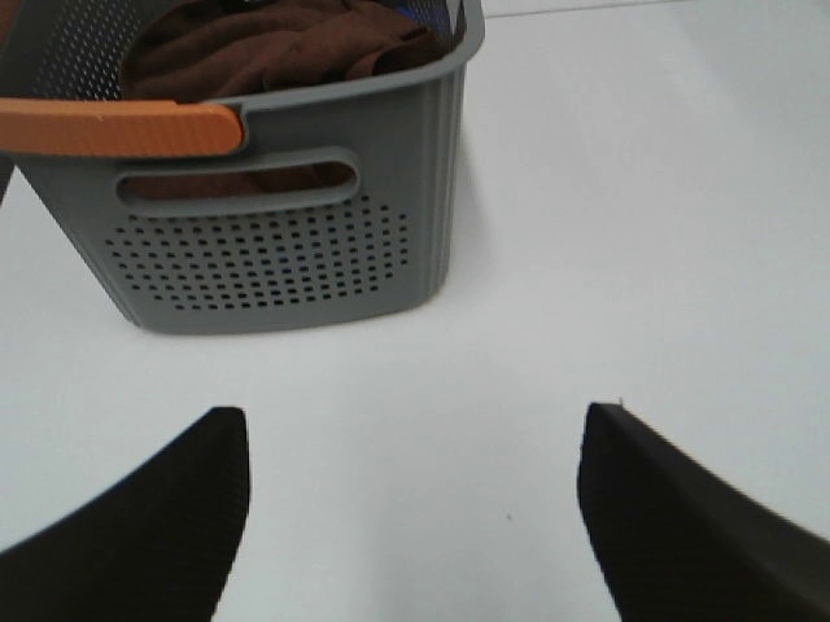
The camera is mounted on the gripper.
| distance from fingertips to the basket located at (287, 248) | 26.4 centimetres |
| the orange handle grip side relative to gripper (left/right) | left |
| Tool tip up/down in camera frame to the orange handle grip | up |
